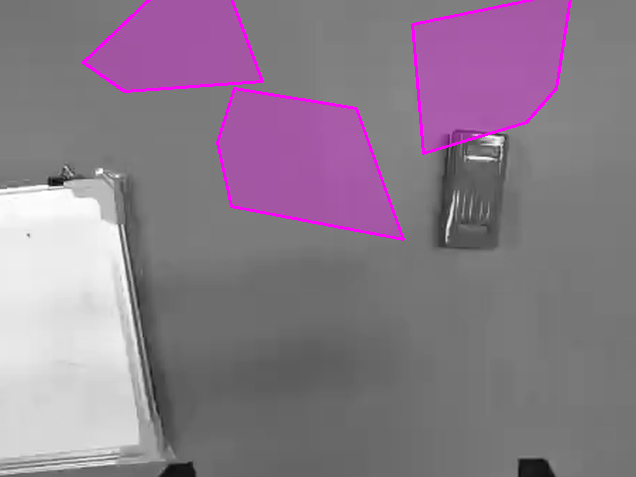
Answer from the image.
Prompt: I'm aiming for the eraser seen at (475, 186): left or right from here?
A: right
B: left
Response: A

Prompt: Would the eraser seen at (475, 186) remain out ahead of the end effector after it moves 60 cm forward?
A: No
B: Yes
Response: A

